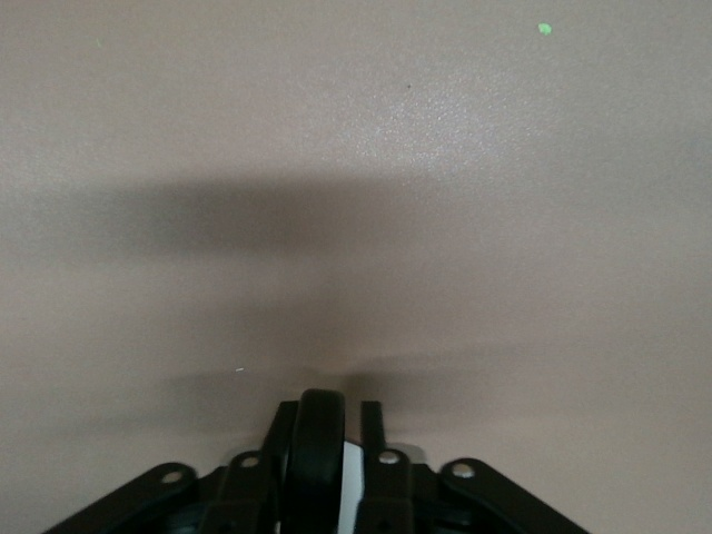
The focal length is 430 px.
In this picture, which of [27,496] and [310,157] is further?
[27,496]

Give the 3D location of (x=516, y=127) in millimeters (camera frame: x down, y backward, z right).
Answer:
(-54, -165, 61)

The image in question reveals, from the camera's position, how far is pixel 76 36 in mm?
157

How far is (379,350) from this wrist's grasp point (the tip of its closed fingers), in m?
0.037

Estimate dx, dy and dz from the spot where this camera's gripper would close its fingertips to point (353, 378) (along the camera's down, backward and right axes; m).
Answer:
(-0.012, -0.023, 0.008)

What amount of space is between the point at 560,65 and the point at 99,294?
0.204m

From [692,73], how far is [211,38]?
180mm

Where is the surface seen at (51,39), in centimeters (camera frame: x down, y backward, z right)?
(-8.4, -15.7, -11.3)

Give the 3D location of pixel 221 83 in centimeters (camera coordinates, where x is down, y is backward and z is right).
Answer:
(-6.9, -16.1, -5.1)

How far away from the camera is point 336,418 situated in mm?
147

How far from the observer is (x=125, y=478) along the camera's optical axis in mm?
196

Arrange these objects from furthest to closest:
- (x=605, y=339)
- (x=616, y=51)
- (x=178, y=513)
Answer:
(x=605, y=339) > (x=616, y=51) > (x=178, y=513)

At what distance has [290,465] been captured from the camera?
13.5cm

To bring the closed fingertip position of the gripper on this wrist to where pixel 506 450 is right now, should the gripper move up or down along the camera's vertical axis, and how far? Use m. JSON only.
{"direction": "down", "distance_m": 0.023}

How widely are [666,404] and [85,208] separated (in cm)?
26.2

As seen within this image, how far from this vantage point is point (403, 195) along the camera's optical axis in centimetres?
17.0

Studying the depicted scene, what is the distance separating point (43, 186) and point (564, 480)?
0.845 feet

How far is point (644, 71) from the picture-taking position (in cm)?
16.1

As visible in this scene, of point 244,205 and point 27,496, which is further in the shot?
point 27,496

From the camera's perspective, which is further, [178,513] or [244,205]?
[244,205]

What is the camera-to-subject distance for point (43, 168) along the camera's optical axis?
0.167 m

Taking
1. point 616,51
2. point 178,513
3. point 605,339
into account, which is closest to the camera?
point 178,513

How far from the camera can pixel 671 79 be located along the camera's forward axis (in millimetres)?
162

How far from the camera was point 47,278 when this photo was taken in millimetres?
176

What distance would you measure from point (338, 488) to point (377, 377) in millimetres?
57

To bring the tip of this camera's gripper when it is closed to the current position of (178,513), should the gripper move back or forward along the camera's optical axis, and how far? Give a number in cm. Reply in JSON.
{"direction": "back", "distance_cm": 6.0}

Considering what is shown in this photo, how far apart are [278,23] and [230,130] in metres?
0.042
